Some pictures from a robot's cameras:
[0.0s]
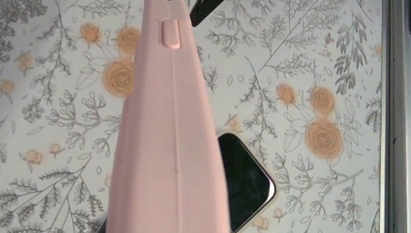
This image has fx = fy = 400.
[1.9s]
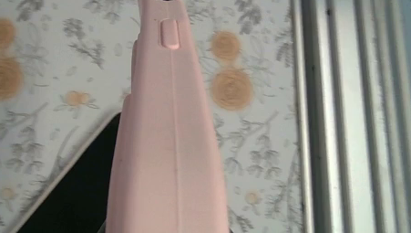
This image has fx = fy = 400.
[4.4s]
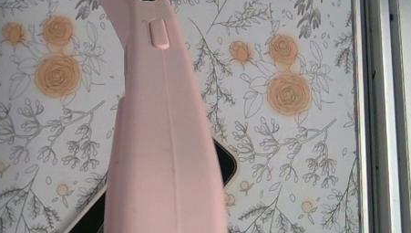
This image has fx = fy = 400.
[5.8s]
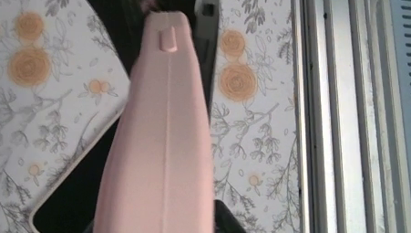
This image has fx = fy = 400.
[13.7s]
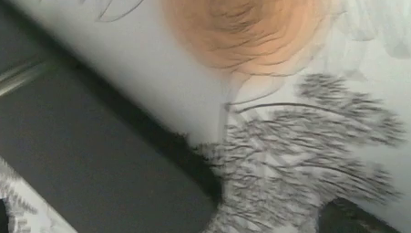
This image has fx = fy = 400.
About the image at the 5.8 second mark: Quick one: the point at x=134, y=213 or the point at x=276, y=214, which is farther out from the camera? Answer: The point at x=276, y=214.
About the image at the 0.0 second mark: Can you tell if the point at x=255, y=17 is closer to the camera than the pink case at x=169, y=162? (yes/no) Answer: No.
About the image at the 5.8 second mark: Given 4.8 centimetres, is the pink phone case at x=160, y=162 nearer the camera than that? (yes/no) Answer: No.
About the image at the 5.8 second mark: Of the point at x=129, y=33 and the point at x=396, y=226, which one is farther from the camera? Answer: The point at x=396, y=226.
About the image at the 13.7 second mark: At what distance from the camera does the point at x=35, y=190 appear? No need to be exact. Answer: About 16 centimetres.
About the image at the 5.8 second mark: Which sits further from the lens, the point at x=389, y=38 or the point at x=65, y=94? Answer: The point at x=389, y=38.
